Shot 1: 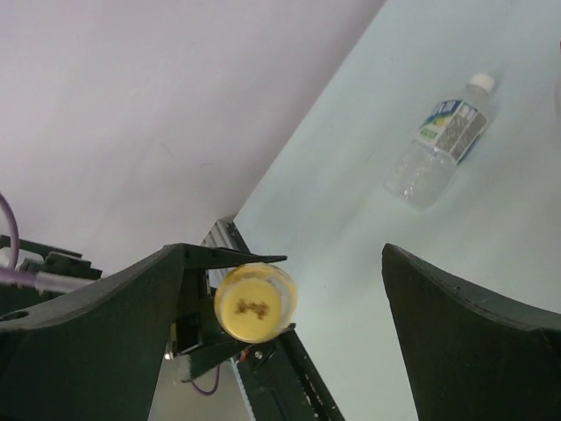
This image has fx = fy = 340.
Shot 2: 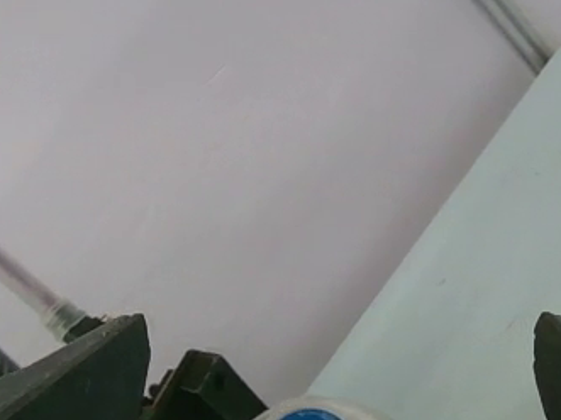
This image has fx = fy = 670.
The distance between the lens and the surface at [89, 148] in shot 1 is 694 mm.
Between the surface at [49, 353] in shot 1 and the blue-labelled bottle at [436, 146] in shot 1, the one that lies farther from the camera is the blue-labelled bottle at [436, 146] in shot 1.
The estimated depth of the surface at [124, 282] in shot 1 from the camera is 100 mm.
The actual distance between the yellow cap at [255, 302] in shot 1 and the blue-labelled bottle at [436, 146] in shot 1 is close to 379 mm.
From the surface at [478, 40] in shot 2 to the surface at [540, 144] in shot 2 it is 208 mm.
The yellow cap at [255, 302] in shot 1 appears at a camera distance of 171 mm.
